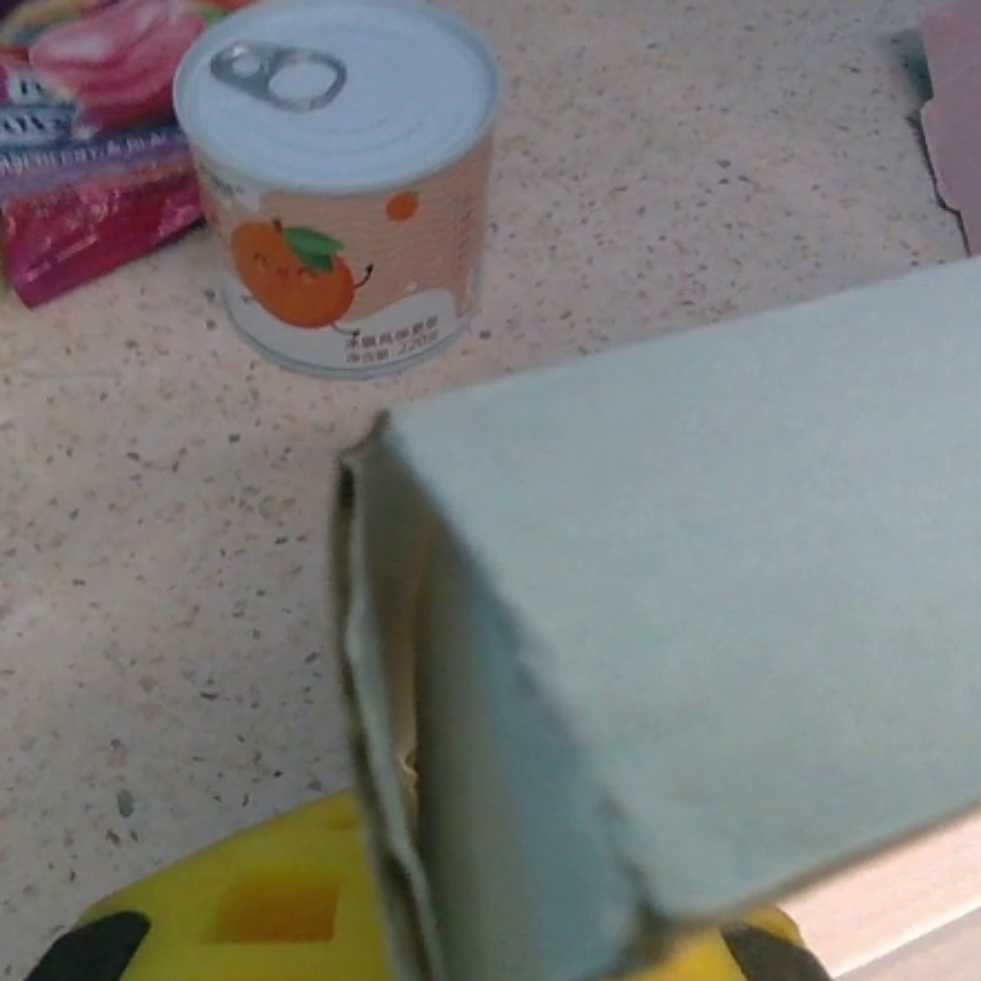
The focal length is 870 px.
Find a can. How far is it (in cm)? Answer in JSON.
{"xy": [336, 112], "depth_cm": 19.5}
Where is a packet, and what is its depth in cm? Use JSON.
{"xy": [49, 74], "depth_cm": 25.0}
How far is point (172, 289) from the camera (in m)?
0.25
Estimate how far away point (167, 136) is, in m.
0.25
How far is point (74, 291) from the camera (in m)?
0.25
